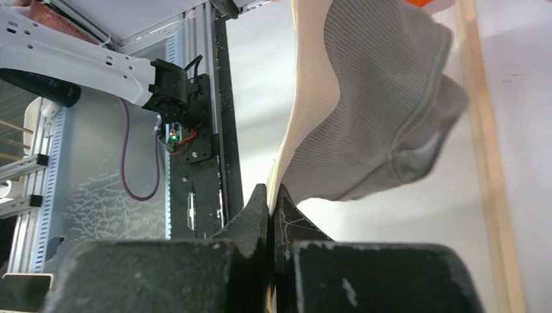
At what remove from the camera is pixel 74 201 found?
65.5 cm

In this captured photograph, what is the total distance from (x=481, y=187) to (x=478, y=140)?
0.225ft

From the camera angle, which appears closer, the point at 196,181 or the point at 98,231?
the point at 196,181

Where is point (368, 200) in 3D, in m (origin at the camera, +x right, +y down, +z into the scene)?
(0.145, 0.066, 0.434)

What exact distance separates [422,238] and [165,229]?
0.45 m

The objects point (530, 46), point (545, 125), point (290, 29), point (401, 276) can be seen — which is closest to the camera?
point (401, 276)

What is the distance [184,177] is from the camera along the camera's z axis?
0.56m

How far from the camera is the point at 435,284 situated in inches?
1.22

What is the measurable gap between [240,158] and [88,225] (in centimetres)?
38.6

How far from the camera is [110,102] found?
70.9 cm

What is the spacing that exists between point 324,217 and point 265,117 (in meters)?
0.22

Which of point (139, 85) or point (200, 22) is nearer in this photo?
point (139, 85)

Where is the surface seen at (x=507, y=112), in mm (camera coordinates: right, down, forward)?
(335, -65, 401)

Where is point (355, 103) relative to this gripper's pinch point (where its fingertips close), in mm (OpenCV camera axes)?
(47, -47, 10)

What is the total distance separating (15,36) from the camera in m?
0.34

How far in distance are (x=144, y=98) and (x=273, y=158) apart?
235 mm

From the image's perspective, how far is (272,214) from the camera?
0.10 meters

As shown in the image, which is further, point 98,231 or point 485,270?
point 98,231

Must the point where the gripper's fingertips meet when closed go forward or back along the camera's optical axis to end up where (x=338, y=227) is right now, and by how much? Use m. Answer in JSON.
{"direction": "forward", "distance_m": 0.289}

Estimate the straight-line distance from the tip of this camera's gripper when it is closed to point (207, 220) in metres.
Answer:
0.40

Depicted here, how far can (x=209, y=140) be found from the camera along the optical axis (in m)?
0.56

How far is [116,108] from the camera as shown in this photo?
0.69 m

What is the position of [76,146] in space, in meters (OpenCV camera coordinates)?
(-0.503, -0.028, 0.708)

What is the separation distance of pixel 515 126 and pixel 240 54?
0.50 m

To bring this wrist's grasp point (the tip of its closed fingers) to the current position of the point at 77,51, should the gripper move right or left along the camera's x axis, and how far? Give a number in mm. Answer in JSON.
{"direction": "left", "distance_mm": 268}

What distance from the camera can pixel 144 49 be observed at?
2.380 ft

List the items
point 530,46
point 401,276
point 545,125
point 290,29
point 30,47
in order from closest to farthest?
1. point 401,276
2. point 30,47
3. point 545,125
4. point 530,46
5. point 290,29
